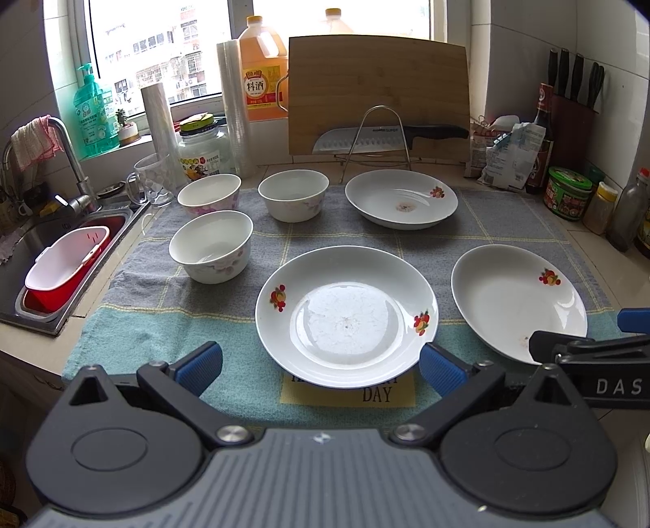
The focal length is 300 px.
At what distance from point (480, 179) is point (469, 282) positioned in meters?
0.35

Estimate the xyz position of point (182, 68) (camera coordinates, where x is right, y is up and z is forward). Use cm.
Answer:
(-38.4, 55.7, 62.7)

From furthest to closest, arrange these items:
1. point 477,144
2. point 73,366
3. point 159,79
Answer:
point 159,79
point 477,144
point 73,366

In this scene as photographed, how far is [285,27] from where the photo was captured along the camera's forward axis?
48.9 cm

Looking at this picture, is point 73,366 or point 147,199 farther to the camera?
point 147,199

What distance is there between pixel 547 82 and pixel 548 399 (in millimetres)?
745

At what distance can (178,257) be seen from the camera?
339 mm

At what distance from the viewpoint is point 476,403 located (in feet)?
0.23

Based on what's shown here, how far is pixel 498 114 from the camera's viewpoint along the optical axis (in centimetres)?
52.3

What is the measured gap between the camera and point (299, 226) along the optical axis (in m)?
0.45

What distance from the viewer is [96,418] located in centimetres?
5.2

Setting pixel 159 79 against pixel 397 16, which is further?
pixel 159 79

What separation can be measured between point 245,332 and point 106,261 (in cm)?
32.2

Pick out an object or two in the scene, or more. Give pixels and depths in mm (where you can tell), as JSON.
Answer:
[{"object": "sink", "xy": [27, 249]}, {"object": "wire rack", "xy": [404, 140]}, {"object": "cutting board", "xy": [378, 94], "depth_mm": 486}]

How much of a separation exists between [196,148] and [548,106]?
71.2cm

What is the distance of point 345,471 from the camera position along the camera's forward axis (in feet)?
0.15

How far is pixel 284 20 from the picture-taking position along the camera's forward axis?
1.594 ft

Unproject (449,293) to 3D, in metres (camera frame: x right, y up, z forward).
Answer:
(0.150, -0.027, 0.334)
